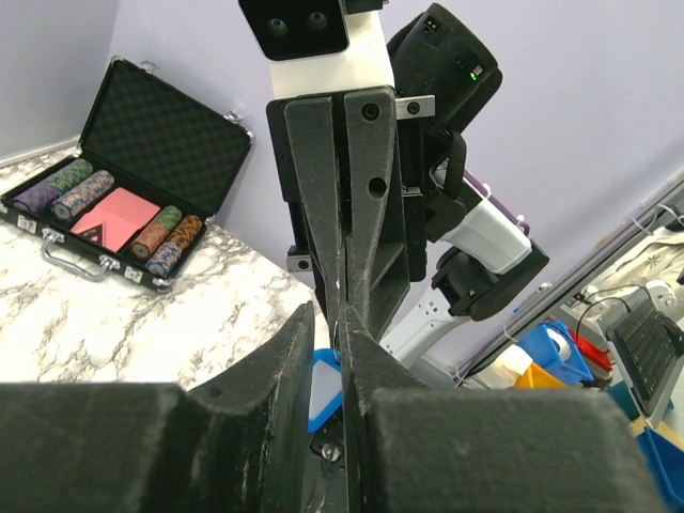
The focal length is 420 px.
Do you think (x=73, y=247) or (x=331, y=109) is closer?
(x=331, y=109)

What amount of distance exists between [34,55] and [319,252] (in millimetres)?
826

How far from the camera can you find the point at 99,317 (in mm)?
661

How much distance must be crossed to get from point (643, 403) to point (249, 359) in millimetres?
805

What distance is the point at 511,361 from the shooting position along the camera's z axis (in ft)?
3.386

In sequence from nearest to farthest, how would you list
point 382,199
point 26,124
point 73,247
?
1. point 382,199
2. point 73,247
3. point 26,124

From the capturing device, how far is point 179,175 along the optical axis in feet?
2.869

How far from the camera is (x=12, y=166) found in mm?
781

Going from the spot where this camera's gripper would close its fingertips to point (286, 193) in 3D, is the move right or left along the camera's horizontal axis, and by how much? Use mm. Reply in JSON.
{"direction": "left", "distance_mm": 23}

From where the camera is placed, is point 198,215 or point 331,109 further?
point 198,215

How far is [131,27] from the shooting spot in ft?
2.723

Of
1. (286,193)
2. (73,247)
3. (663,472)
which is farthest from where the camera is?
(663,472)

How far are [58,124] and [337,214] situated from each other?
3.050 ft

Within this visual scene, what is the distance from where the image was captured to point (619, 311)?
0.797 m

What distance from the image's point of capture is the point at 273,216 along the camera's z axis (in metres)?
0.966

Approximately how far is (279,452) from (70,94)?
1005mm

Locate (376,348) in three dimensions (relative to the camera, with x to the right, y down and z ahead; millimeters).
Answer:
(8, 21, 101)

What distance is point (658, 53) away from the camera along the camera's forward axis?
0.632m

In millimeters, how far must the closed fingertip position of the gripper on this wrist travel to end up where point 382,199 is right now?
60

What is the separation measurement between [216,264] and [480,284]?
560 millimetres

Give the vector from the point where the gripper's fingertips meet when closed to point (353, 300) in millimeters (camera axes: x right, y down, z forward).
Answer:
(10, -2, 25)

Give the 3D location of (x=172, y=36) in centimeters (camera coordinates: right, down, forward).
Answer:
(-34.1, -44.4, 81.9)

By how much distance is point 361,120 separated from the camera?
0.181 meters

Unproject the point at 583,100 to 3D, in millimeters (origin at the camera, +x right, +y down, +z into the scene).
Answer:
(395, -267, 687)

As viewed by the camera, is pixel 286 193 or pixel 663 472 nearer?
pixel 286 193

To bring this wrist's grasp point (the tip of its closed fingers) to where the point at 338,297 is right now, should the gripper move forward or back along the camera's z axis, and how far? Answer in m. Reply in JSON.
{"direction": "forward", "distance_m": 0.026}

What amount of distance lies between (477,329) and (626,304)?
300 mm
